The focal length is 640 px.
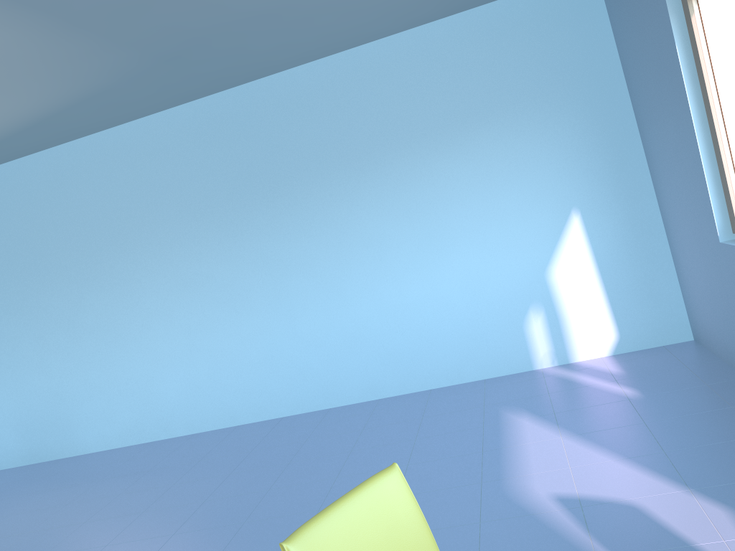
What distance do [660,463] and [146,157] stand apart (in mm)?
4104

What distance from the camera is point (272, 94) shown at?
472 cm

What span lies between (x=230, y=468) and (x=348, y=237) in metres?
1.76

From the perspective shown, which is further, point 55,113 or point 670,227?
point 55,113

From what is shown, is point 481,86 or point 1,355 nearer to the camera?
point 481,86

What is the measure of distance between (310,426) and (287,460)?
585 mm

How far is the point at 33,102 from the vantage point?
3.93 meters

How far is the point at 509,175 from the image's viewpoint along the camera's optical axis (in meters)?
4.33

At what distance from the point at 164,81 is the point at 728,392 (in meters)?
3.77

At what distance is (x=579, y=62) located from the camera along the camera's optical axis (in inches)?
167

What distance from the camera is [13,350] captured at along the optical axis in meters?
5.37

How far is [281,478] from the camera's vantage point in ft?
11.7

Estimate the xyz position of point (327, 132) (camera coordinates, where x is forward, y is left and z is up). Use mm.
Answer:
(4618, 289, 1039)

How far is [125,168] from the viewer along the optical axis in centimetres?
498

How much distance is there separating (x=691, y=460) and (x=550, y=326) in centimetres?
178

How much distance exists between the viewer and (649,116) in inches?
150

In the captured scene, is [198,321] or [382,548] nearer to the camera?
[382,548]

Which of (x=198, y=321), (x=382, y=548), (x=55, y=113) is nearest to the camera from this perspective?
(x=382, y=548)

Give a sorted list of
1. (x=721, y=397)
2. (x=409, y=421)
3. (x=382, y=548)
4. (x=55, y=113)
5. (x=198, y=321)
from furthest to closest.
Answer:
(x=198, y=321) → (x=55, y=113) → (x=409, y=421) → (x=721, y=397) → (x=382, y=548)

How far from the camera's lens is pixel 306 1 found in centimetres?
346

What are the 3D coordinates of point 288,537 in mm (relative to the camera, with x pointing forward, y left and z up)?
(1202, 148, -495)

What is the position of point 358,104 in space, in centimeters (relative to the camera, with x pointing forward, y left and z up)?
(457, 6, 123)

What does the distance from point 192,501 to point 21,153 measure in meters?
3.24
